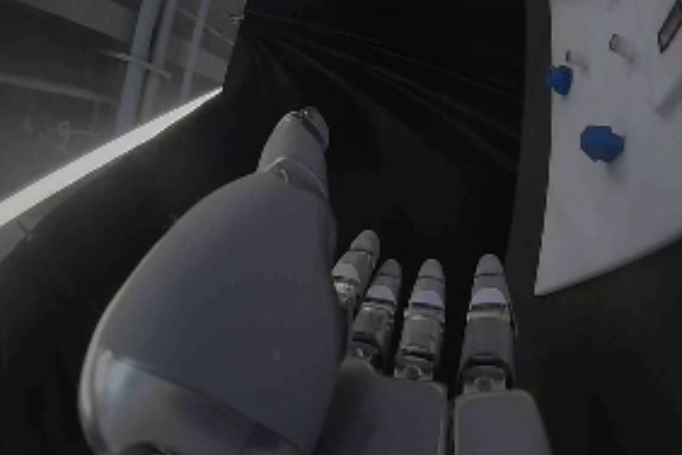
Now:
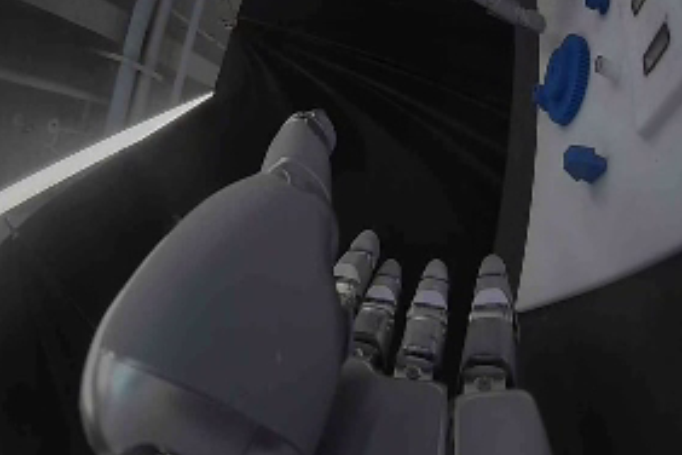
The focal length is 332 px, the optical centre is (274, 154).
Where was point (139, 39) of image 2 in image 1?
[146, 38]
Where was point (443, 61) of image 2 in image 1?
[453, 48]
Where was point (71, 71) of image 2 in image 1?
[80, 73]
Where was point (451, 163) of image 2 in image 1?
[462, 150]
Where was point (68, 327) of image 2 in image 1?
[84, 328]
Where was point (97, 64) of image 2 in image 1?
[106, 64]
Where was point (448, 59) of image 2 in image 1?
[457, 45]
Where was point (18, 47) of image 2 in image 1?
[26, 51]
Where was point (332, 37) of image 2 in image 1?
[340, 28]
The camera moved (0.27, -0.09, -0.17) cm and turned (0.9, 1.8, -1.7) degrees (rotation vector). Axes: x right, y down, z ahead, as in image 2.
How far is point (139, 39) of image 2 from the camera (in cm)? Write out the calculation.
In image 1: (146, 38)
Lens distortion: too large to triangulate
Estimated depth ~ 217.3 cm
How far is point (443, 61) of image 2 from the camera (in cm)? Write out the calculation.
In image 1: (453, 48)
Lens distortion: too large to triangulate
Estimated depth ~ 105.0 cm
